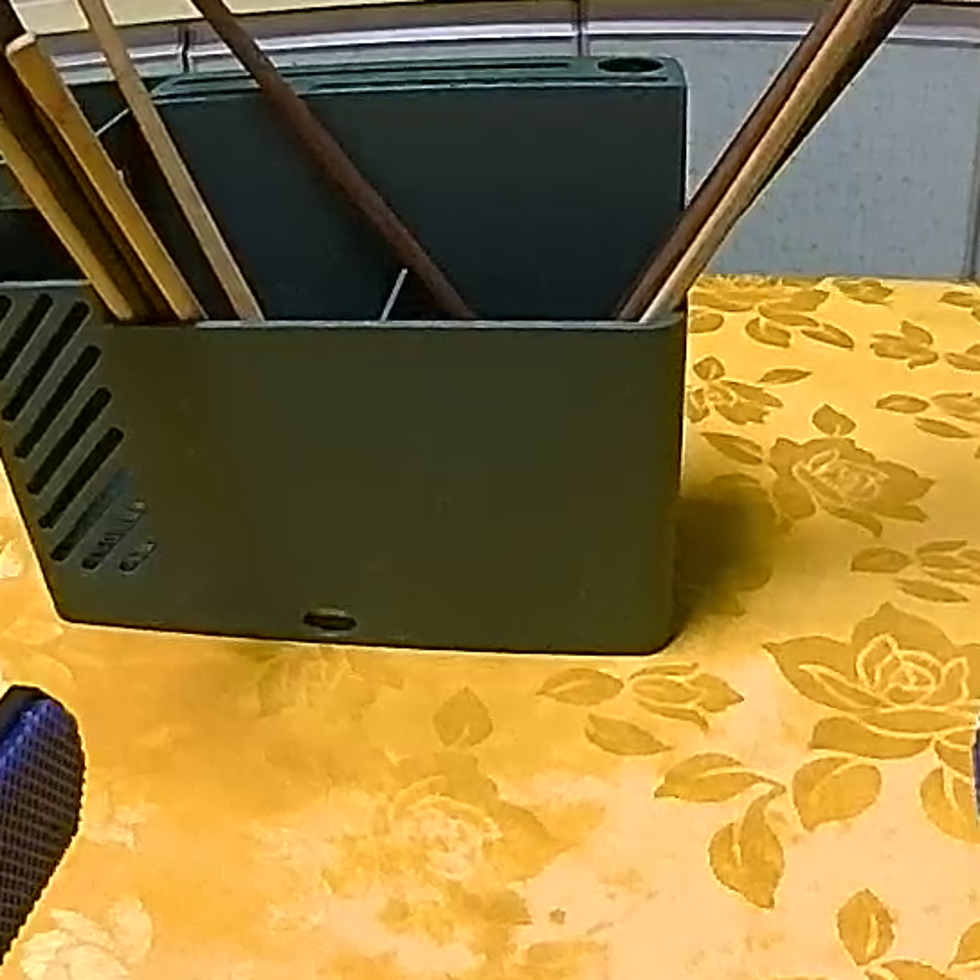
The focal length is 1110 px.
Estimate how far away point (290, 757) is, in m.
0.300
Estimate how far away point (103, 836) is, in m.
0.272
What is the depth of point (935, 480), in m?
0.406
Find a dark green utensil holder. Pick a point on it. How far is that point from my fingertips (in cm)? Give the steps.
Where the fingertips would meet: at (536, 696), depth: about 12.9 cm
Dark green utensil holder: at (341, 463), depth: about 30.5 cm
Forward = object depth - fingertip depth = 30.5 - 12.9 = 17.6 cm
Right of the fingertips: about -5.3 cm
Down from the fingertips: about -1.6 cm
Total distance = sqrt(forward^2 + right^2 + down^2) = sqrt(17.6^2 + (-5.3)^2 + (-1.6)^2) = 18.5 cm
